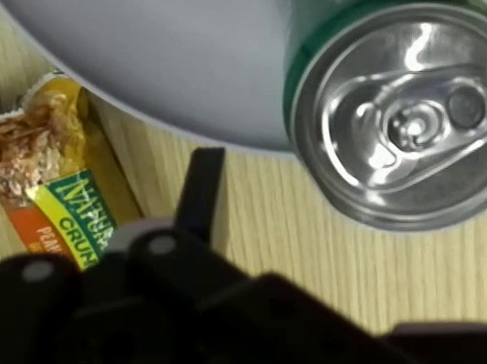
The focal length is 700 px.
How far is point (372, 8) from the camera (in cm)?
14.5
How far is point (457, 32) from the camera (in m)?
0.145
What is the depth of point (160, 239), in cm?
11.4
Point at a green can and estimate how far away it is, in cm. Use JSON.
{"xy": [413, 96], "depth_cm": 14.9}
